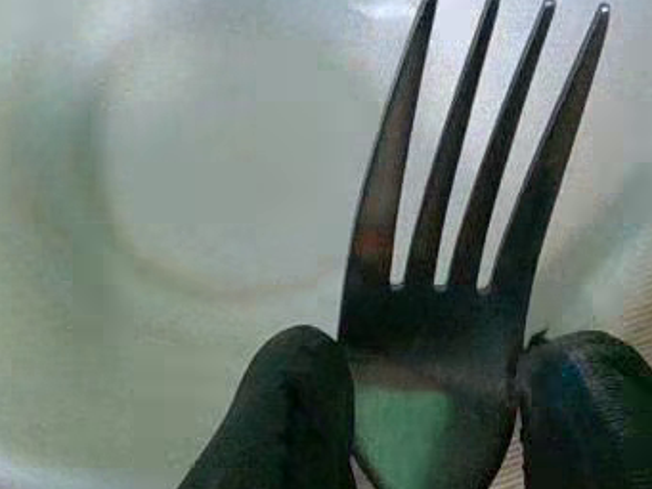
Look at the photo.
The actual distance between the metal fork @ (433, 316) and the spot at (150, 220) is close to 71 millimeters.
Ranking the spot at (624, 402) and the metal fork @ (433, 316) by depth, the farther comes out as the metal fork @ (433, 316).
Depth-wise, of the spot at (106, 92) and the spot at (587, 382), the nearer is the spot at (587, 382).
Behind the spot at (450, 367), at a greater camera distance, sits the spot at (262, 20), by 64 millimeters.
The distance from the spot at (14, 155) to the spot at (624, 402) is 130 millimeters.
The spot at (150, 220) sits 160 millimeters from the camera.
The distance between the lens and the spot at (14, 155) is 160 millimeters.
